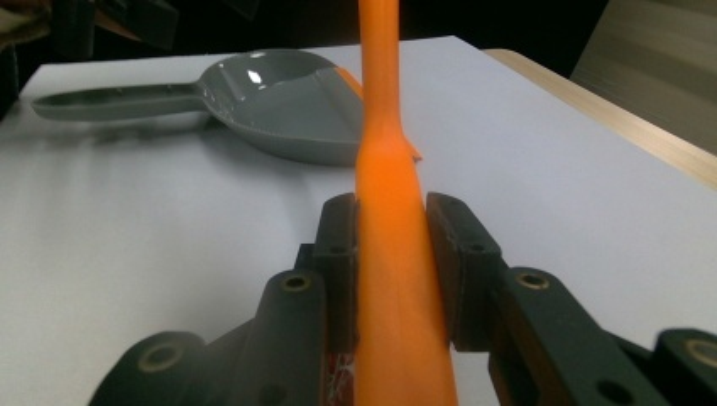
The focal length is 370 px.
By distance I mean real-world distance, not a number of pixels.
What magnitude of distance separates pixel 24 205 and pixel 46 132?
92mm

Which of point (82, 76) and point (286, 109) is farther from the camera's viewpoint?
point (82, 76)

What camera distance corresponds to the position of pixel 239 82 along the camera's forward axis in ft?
1.07

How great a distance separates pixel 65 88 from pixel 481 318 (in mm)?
420

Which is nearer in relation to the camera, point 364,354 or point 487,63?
point 364,354

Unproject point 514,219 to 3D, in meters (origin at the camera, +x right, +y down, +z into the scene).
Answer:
(0.100, 0.010, 0.233)

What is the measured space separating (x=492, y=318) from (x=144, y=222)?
0.693ft

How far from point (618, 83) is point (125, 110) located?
1.50m

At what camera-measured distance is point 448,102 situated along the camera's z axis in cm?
35.7

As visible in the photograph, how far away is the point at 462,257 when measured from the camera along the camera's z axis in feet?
0.25

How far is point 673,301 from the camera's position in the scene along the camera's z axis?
190mm

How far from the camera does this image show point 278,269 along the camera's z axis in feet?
0.64

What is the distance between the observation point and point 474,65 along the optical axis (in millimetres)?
434

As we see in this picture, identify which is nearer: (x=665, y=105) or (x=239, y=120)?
(x=239, y=120)

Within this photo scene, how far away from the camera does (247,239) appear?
0.693ft

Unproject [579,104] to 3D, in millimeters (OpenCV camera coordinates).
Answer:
(251, -112, 412)

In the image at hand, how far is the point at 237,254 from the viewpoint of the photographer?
202 millimetres

